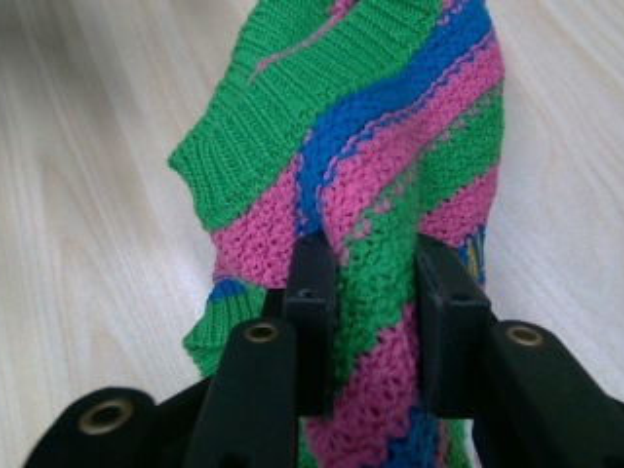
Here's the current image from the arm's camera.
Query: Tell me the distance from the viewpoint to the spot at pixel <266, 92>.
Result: 100 mm.
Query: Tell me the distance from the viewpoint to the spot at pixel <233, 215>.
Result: 103 mm.
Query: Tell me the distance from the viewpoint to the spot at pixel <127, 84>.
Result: 200 mm.
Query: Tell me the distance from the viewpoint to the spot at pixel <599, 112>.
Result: 155 mm.
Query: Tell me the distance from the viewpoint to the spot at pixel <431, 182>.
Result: 107 mm.
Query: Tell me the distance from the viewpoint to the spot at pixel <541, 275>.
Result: 141 mm.
